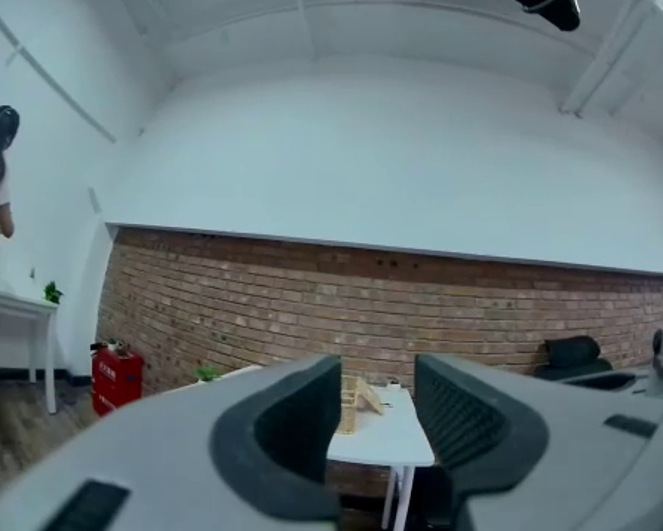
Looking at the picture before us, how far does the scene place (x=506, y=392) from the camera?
57 mm

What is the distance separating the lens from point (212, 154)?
1.355 meters

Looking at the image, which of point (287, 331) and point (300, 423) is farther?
point (287, 331)

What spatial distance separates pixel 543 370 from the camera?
70.9 centimetres

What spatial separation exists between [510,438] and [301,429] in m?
0.075

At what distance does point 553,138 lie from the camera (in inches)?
32.67

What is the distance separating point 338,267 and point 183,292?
0.993 m

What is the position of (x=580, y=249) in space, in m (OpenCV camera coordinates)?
(1.328, -0.061, 0.751)

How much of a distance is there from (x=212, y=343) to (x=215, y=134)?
53.58 inches

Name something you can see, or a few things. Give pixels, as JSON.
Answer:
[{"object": "box", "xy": [356, 402]}]

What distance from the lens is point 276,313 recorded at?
1.178 metres

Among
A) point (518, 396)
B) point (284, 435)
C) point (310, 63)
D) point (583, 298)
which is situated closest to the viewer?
point (518, 396)

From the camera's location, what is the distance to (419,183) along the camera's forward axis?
3.312 feet

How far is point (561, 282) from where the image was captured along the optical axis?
87.5cm

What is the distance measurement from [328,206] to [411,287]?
1.901ft

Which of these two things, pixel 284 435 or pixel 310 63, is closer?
pixel 284 435

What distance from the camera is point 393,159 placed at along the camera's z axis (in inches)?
41.84

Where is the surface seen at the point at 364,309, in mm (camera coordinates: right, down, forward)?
(157, 218, 1092)
